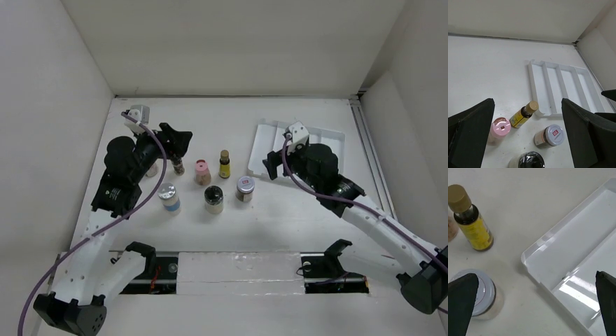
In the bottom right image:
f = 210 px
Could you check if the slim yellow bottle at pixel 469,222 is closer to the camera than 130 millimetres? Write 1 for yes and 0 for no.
0
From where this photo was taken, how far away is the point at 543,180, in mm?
It's about 456 millimetres away.
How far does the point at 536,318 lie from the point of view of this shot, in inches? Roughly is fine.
That's 14 inches.
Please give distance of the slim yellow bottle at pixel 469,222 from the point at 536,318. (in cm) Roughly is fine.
19 centimetres
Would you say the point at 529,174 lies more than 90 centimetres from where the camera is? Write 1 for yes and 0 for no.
0
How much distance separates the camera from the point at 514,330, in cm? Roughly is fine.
That's 34 centimetres.
